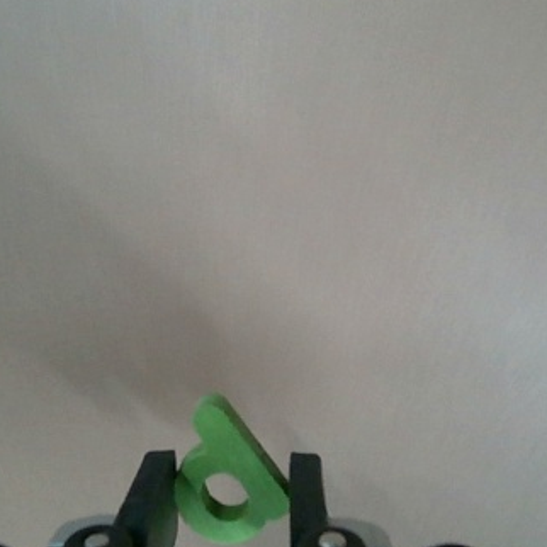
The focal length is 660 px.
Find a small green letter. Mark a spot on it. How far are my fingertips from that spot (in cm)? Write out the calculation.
Where the fingertips would meet: pixel (230, 516), depth ≈ 16.4 cm
Small green letter: pixel (230, 451), depth ≈ 15.2 cm
Forward = object depth - fingertip depth = 15.2 - 16.4 = -1.2 cm
Right of the fingertips ≈ 0.1 cm
Down from the fingertips ≈ -2.0 cm
Distance = √(forward² + right² + down²) = √((-1.2)² + 0.1² + (-2.0)²) = 2.3 cm
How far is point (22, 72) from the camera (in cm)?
18.7
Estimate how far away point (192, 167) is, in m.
0.19
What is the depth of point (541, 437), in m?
0.19
